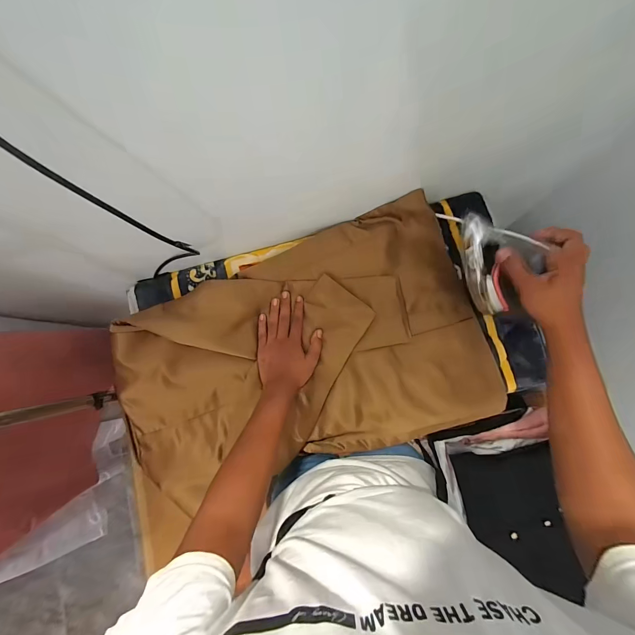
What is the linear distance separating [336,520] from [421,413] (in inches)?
12.38

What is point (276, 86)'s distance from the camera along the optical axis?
0.473 metres

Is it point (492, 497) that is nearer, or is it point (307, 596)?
point (307, 596)

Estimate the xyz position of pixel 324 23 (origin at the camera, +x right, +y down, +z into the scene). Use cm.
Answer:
(1.1, -43.8, 45.5)

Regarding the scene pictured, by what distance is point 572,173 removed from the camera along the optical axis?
1.982 feet

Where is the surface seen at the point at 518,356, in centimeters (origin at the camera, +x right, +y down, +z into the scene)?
(40.1, 7.7, 60.9)

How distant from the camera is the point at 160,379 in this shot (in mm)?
593

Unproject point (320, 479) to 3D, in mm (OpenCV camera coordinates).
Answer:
(5, 268, 506)

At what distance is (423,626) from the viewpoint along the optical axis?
212 mm

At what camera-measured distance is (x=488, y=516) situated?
0.820 metres

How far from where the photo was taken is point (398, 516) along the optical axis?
34.6cm

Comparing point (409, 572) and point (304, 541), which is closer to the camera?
point (409, 572)

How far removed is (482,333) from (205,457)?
59.5cm

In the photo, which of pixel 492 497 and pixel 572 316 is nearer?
pixel 572 316

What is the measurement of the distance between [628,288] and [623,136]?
0.828 feet

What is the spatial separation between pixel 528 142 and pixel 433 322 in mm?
452

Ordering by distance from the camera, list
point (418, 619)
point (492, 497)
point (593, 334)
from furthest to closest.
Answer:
point (492, 497) → point (593, 334) → point (418, 619)

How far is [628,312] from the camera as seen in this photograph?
0.517 m

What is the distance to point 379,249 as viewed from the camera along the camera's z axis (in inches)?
24.75

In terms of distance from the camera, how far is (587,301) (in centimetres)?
59.0

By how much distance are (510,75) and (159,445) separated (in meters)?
1.084

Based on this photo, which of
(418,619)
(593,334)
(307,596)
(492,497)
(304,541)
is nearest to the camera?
(418,619)

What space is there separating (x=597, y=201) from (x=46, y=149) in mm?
824
